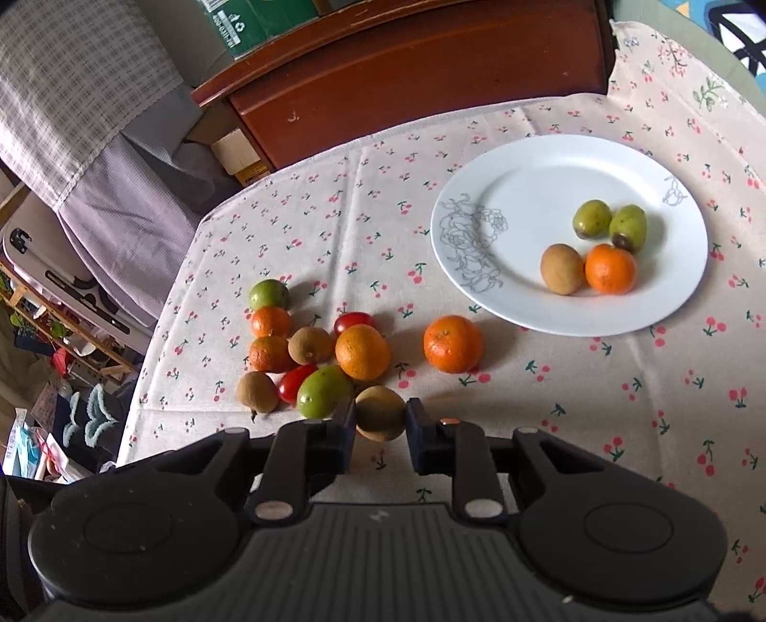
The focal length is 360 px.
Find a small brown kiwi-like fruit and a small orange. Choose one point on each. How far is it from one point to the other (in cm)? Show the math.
Small brown kiwi-like fruit: pixel (309, 346), depth ~ 22.5 cm
Small orange: pixel (453, 342), depth ~ 18.2 cm
Difference in the image plane ~ 8.3 cm
Depth difference = 22.5 - 18.2 = 4.3 cm
Distance = sqrt(difference in the image plane**2 + depth difference**2) = sqrt(8.3**2 + 4.3**2) = 9.3 cm
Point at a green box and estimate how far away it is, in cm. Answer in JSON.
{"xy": [248, 31], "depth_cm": 25.8}
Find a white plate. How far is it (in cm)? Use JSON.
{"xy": [512, 202], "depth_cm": 24.8}
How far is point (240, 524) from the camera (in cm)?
5.1
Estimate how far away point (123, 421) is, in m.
0.621
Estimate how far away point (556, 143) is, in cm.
25.5
